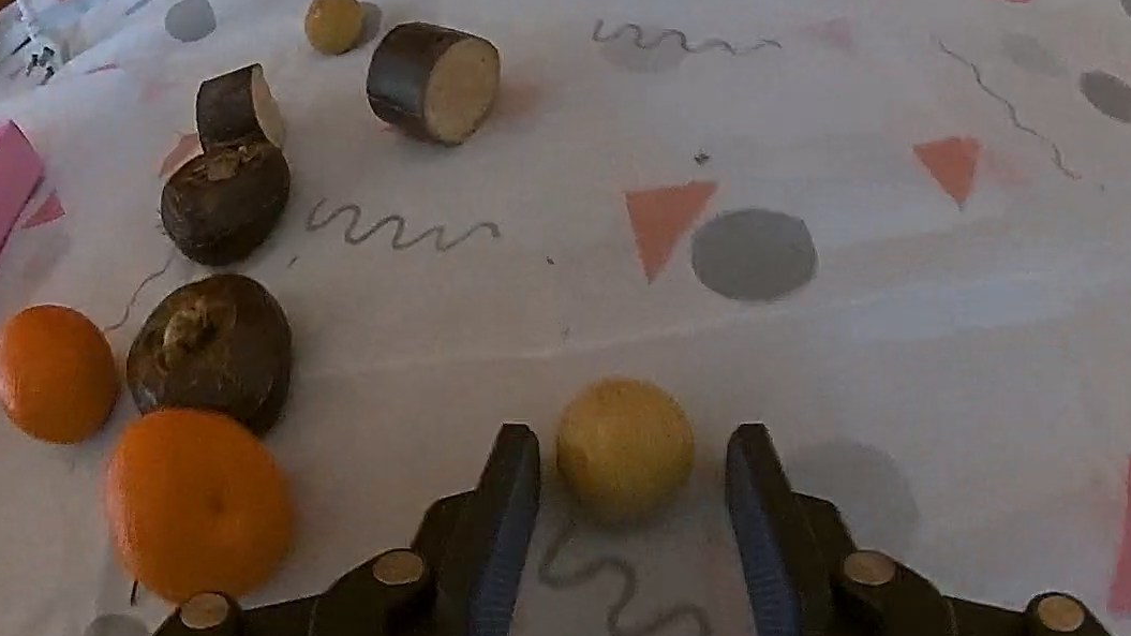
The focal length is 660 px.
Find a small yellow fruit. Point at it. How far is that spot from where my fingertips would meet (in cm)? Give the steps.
Where the fingertips would meet: at (638, 446), depth ≈ 12.9 cm
Small yellow fruit: at (625, 448), depth ≈ 11.1 cm
Ahead = object depth - fingertip depth = 11.1 - 12.9 = -1.8 cm
Right of the fingertips ≈ -0.2 cm
Down from the fingertips ≈ -0.5 cm
Distance = sqrt(ahead^2 + right^2 + down^2) = sqrt((-1.8)^2 + (-0.2)^2 + (-0.5)^2) = 1.9 cm
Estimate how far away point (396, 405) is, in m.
0.14
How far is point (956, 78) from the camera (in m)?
0.20
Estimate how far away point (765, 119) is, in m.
0.19
